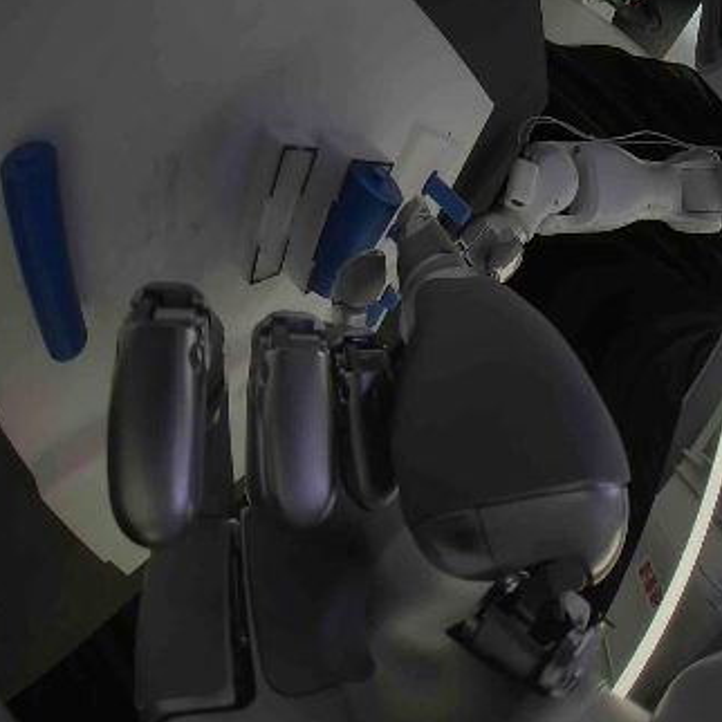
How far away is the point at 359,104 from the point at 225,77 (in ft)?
0.241

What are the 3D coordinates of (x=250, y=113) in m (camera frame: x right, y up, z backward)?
(-0.041, 0.067, -0.087)

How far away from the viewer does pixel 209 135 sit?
0.081 m

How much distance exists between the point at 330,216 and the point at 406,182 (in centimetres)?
9.3

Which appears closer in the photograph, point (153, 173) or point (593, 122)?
point (153, 173)

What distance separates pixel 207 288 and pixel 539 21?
1.244 ft

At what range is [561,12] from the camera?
0.808m

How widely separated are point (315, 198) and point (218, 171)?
0.145 feet

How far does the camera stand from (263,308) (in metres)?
0.174

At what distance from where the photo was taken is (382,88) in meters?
0.125

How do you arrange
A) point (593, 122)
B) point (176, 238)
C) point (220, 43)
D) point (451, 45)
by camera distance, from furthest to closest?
point (593, 122) → point (451, 45) → point (176, 238) → point (220, 43)

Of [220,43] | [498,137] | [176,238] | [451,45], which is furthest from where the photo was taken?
[498,137]

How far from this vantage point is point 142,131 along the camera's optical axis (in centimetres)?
6.3

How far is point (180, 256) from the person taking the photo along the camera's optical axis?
0.104 metres

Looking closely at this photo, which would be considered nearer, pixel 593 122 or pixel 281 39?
pixel 281 39

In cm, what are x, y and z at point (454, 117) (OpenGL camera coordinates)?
(7.5, 15.9, -20.5)

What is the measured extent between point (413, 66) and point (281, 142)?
3.72 inches

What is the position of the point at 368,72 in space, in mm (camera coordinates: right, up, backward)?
(1, 106, -112)

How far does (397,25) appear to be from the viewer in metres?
0.102

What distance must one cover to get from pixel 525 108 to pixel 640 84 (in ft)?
3.731

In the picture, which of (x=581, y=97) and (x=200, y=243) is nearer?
(x=200, y=243)

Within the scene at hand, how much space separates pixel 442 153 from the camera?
0.219m

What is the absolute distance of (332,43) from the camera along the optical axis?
8.9 cm
